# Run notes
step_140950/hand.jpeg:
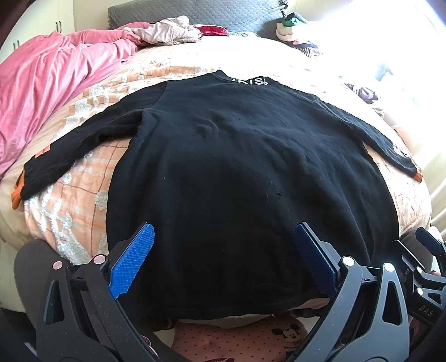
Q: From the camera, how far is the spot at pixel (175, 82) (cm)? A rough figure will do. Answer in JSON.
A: {"result_cm": 32}
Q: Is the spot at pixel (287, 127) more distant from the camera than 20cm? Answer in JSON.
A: {"result": true}
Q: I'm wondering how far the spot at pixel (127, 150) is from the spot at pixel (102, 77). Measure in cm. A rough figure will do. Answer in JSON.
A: {"result_cm": 57}
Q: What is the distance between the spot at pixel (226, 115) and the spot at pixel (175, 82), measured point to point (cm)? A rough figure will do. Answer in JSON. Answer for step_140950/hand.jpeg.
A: {"result_cm": 16}
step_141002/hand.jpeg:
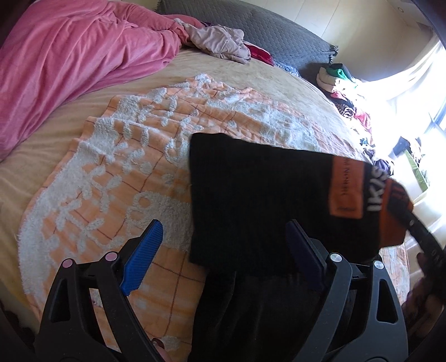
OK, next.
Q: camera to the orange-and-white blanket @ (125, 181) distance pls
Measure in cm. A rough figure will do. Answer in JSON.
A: {"result_cm": 20}
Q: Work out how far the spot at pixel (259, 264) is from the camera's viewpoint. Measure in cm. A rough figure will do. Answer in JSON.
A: {"result_cm": 15}
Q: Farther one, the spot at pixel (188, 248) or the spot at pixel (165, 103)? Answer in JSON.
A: {"result": "spot at pixel (165, 103)"}
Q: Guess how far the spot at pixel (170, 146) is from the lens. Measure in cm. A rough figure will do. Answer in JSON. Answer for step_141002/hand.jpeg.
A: {"result_cm": 25}
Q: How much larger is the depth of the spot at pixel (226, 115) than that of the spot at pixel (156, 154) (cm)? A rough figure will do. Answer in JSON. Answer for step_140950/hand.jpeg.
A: {"result_cm": 8}
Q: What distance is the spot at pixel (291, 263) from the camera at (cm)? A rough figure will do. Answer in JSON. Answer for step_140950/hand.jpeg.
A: {"result_cm": 15}
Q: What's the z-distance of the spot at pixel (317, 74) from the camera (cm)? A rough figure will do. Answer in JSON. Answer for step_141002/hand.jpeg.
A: {"result_cm": 151}
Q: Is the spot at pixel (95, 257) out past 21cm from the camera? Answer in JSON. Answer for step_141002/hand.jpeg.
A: {"result": false}
